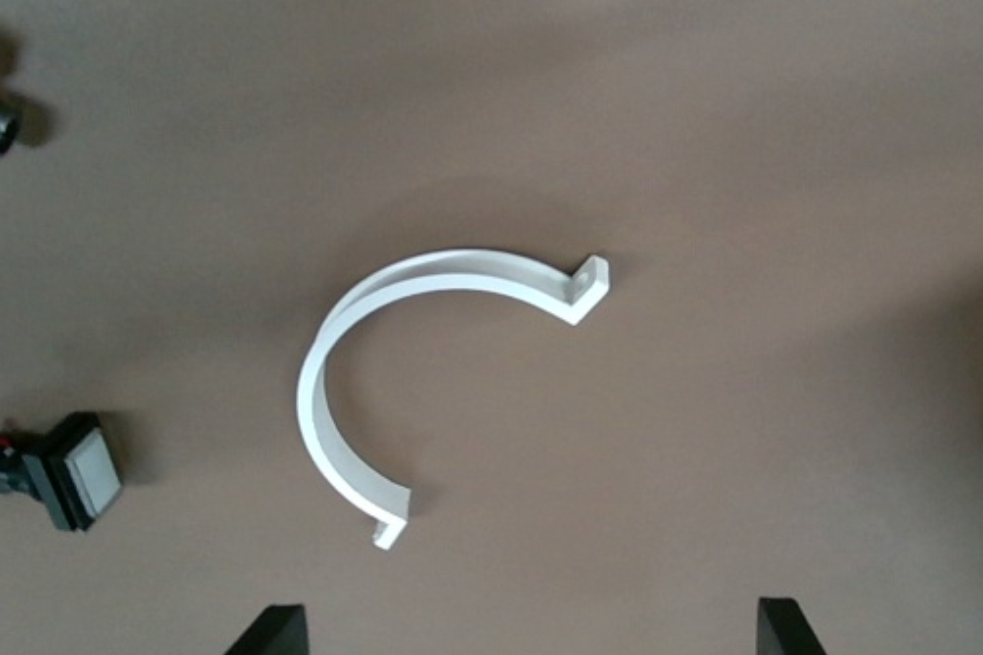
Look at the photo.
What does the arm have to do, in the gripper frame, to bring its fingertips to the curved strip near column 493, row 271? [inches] 1.2 left, then 2.8 up, then 7.3 forward
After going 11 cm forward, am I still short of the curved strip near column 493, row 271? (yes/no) Yes.
